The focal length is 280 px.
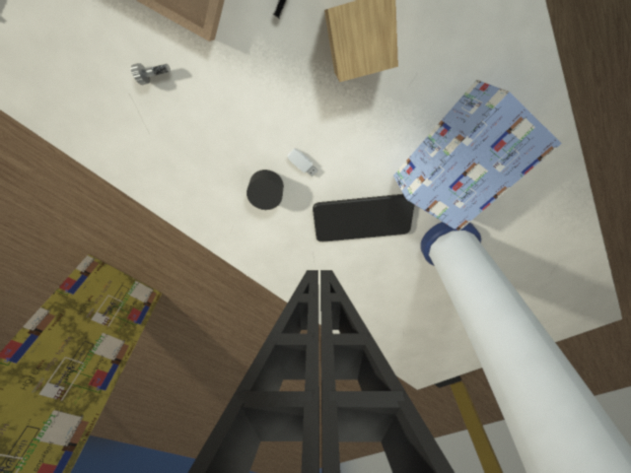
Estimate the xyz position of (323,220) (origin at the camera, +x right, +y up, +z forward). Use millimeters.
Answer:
(13, 24, 417)

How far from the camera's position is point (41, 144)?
117.5cm

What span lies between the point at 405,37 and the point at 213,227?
1.131 feet

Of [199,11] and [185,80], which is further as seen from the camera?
[185,80]

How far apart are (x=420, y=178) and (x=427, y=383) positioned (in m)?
0.702

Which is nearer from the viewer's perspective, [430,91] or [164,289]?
[430,91]

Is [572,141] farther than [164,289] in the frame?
No

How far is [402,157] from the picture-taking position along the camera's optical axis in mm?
368

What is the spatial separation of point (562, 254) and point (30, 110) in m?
0.800

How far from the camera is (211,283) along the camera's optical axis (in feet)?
5.696

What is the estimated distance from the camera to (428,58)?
0.984 ft

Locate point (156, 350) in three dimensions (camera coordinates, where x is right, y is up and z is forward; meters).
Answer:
(-1.252, -0.895, 2.190)

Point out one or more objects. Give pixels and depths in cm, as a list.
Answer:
- phone [363,218]: 41.8 cm
- box [474,155]: 30.1 cm
- cube [363,37]: 24.2 cm
- bolt [147,72]: 28.8 cm
- cap [265,189]: 36.1 cm
- plug [302,162]: 35.9 cm

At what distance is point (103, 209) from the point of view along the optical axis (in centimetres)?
138.1

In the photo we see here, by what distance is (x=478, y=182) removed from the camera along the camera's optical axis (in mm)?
322

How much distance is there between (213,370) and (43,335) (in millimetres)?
1422

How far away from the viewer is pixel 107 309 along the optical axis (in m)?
1.480

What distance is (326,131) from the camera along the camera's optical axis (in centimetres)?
34.4
